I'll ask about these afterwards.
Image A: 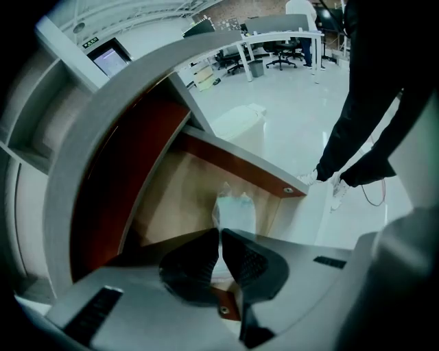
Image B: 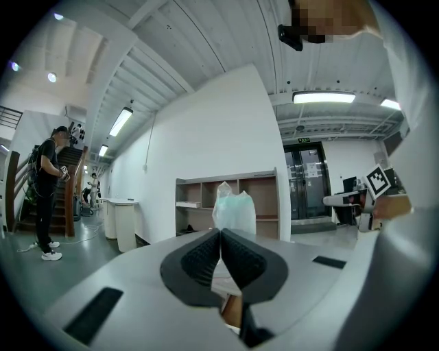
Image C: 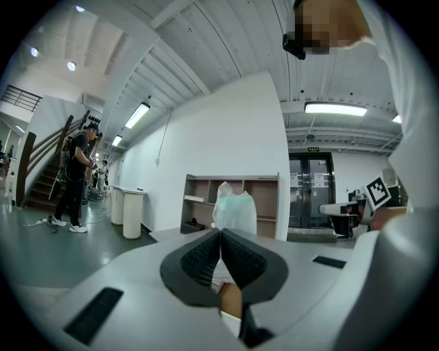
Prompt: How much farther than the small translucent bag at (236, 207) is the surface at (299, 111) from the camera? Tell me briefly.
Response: About 131.7 centimeters.

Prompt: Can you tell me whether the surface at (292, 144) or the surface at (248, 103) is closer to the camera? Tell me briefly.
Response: the surface at (248, 103)

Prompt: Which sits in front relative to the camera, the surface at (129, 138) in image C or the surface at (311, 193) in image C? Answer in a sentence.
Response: The surface at (311, 193) in image C is closer.

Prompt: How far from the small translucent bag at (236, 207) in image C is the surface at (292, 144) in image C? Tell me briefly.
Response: Close to 367.8 centimeters.

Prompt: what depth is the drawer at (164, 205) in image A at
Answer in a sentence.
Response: I'd estimate 13.7 centimeters.

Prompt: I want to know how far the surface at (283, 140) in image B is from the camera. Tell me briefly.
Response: Depth: 274.6 centimeters.

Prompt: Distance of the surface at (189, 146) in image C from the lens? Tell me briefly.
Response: Looks like 139.7 centimeters.

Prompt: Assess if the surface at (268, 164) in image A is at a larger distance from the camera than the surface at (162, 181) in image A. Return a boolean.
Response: False

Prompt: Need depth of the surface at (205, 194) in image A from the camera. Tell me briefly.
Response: Depth: 14.8 centimeters.

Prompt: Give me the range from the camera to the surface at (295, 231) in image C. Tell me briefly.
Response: Roughly 248.1 centimeters from the viewpoint.

